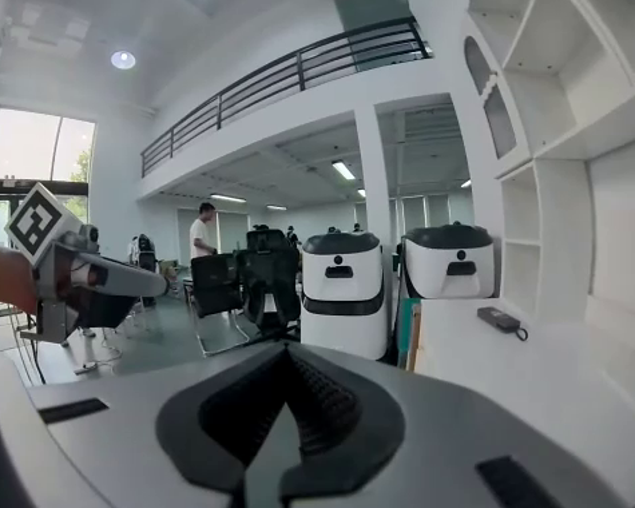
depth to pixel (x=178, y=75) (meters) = 3.0
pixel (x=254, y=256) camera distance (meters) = 1.5
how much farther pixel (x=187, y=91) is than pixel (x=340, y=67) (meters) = 1.0
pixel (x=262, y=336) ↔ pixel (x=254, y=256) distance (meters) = 1.0
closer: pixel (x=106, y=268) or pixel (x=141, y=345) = pixel (x=106, y=268)
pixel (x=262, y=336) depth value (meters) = 2.0
